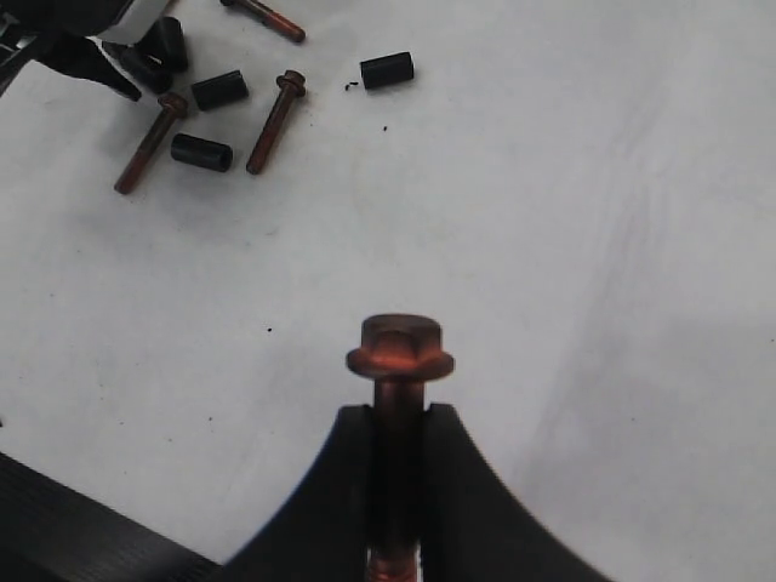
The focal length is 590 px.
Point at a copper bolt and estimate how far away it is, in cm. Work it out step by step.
Position in the image: (173, 103)
Edges: (115, 188), (180, 96)
Span in the image = sqrt((180 - 115)^2 + (188 - 96)^2) = 113 px
Actual span: about 7.4 cm
Distance from the camera = focal length * actual span / span in the image = 590 * 7.4 / 113 = 38.6 cm
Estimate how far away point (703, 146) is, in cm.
38.0
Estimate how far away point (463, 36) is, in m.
0.42
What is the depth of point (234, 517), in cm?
31.9
